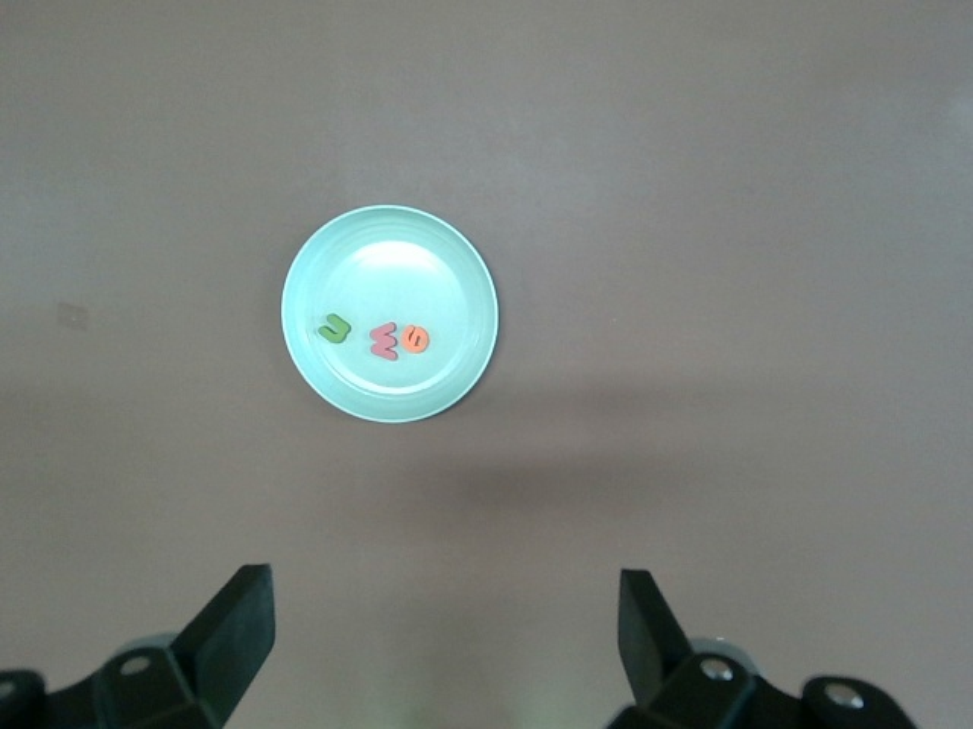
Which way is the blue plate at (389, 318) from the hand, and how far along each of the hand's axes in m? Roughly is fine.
0.08 m to the left, 0.06 m up, 0.40 m forward
